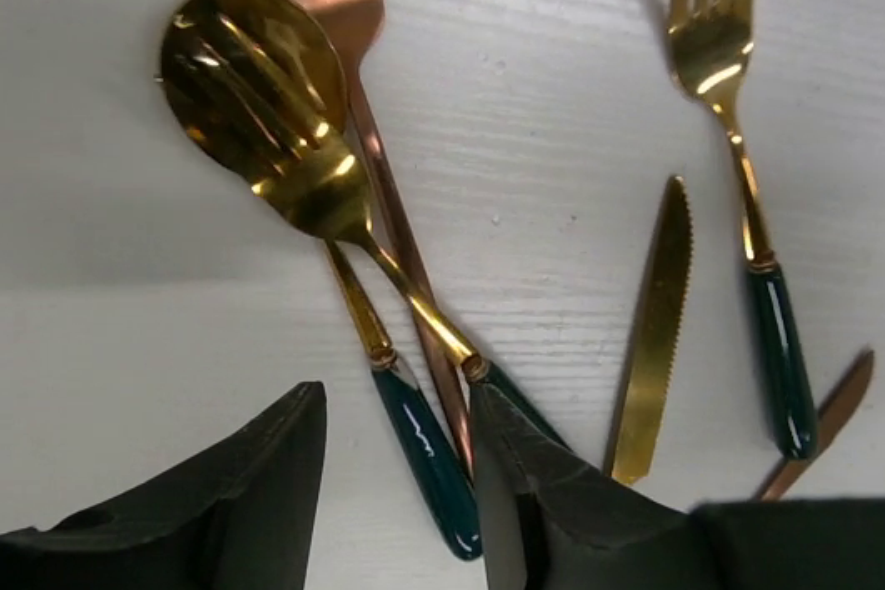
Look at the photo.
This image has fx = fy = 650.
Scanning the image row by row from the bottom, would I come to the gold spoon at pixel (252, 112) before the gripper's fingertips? no
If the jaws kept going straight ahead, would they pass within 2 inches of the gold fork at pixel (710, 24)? no
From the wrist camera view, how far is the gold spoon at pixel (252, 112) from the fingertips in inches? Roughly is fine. around 3 inches
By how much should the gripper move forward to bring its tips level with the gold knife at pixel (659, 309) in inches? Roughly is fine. around 2 inches
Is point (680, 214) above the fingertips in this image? yes
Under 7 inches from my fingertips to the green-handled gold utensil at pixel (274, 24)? yes
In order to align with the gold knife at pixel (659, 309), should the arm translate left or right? right
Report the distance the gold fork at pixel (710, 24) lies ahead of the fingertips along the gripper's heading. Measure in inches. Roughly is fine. around 3 inches
